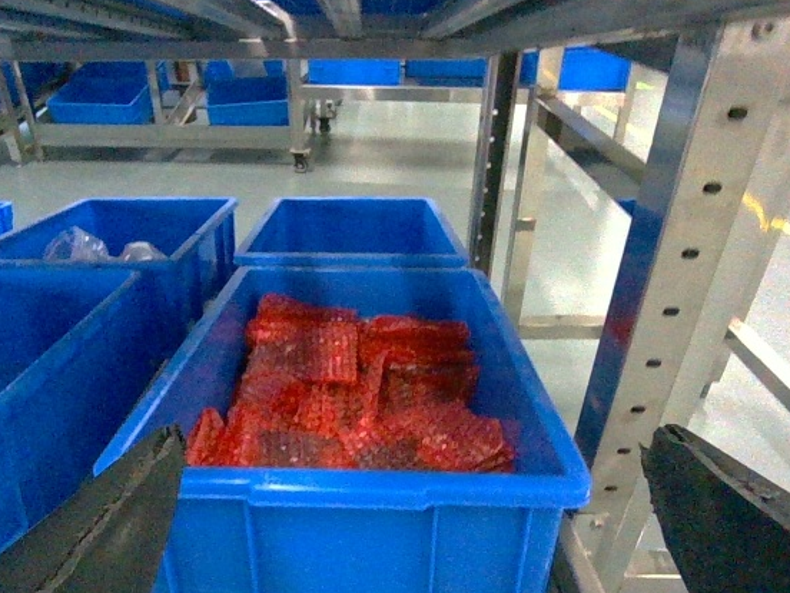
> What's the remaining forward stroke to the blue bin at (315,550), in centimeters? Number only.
19.6
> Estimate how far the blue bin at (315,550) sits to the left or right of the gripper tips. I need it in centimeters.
left 4.4
